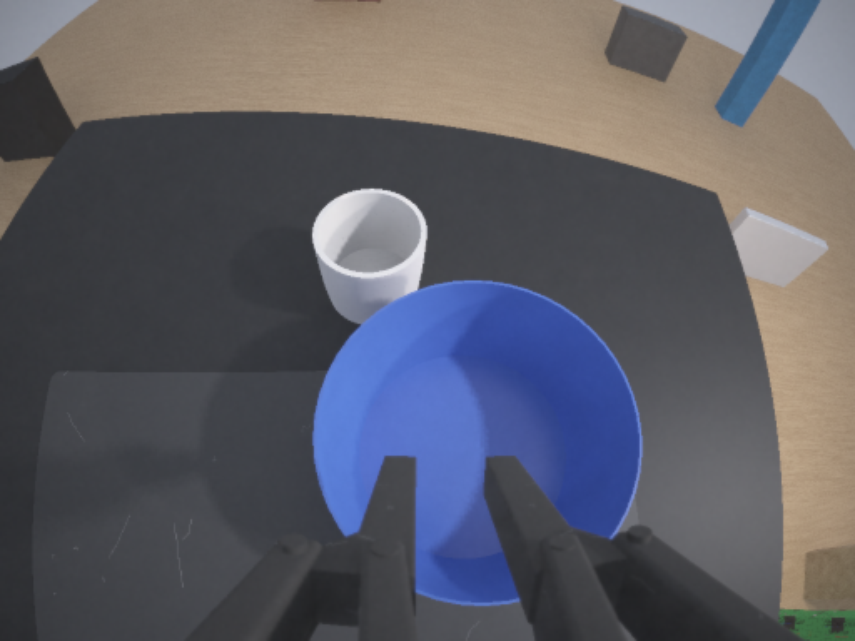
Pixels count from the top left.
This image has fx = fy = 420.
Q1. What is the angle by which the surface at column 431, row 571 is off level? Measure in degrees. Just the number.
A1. 74

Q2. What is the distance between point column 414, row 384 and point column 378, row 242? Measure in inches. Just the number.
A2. 4.0

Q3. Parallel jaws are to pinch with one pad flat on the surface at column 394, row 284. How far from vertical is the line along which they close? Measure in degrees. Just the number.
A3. 89

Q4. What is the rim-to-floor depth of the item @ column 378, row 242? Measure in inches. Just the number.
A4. 2.1

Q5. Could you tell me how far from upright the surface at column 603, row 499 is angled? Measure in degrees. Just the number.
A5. 9

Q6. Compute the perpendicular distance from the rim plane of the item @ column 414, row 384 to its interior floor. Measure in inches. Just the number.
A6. 2.4

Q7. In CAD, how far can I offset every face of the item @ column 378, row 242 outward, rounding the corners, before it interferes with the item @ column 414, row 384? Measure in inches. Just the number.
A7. 0.8

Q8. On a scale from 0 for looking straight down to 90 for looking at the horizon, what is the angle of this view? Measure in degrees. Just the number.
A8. 27

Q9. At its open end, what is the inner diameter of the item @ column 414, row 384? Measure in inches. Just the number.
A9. 5.7

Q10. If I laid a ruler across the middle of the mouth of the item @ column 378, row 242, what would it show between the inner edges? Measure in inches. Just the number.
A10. 2.3

